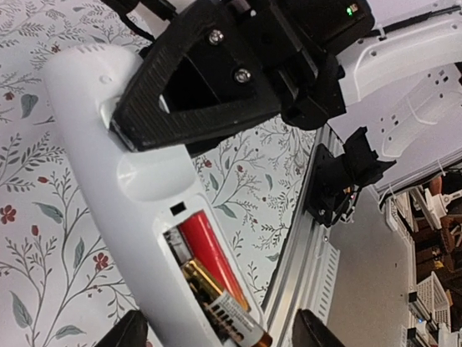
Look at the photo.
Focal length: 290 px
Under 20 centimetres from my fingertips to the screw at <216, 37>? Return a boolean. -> True
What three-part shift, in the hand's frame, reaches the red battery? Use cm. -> left: 0.8, then up: 3.0, then forward: 1.9
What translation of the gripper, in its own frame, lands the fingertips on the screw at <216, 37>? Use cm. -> left: 0.2, then up: 9.5, then forward: 6.6
